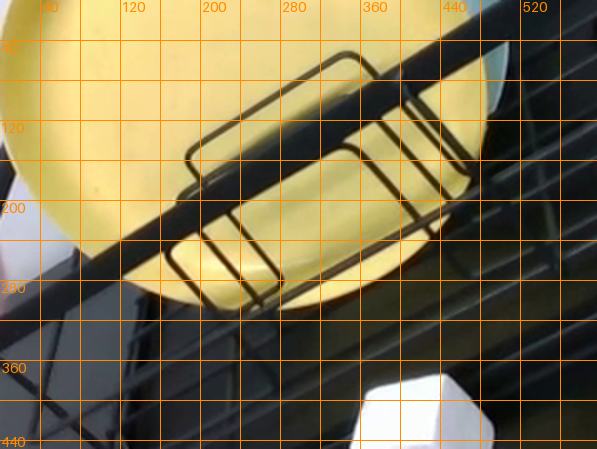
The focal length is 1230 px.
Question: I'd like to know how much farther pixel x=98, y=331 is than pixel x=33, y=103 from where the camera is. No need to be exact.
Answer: 155 millimeters

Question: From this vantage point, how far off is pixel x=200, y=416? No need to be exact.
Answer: 532 millimeters

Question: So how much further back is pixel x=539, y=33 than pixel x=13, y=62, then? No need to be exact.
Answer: 98 millimeters

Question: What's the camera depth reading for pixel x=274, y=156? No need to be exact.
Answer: 396 millimeters

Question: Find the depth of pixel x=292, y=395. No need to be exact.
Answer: 494 millimeters

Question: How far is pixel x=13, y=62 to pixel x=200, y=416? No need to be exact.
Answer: 170 millimeters

